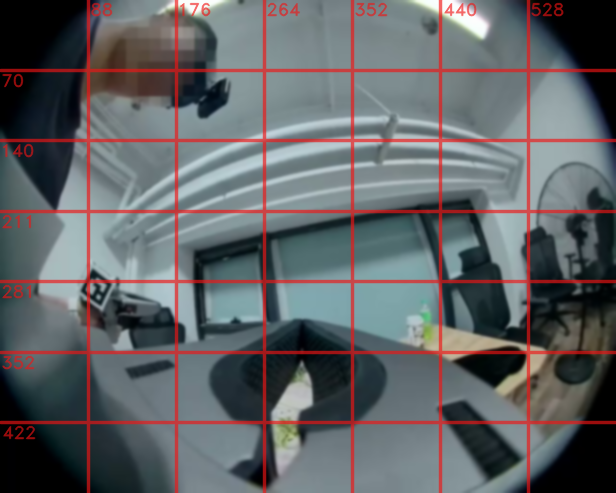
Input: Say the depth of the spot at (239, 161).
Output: 0.774 m
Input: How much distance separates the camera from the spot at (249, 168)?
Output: 0.886 m
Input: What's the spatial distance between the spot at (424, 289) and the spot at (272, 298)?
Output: 1.449 m
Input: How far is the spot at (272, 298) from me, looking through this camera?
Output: 1.226 m
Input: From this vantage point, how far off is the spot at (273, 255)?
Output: 1.400 m
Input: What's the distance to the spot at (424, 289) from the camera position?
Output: 1.150 m
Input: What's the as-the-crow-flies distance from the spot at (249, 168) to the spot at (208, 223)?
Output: 0.721 m
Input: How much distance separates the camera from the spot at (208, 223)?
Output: 1.228 m
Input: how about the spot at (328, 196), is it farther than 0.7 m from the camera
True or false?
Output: true
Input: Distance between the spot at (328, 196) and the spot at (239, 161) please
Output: 0.713 m
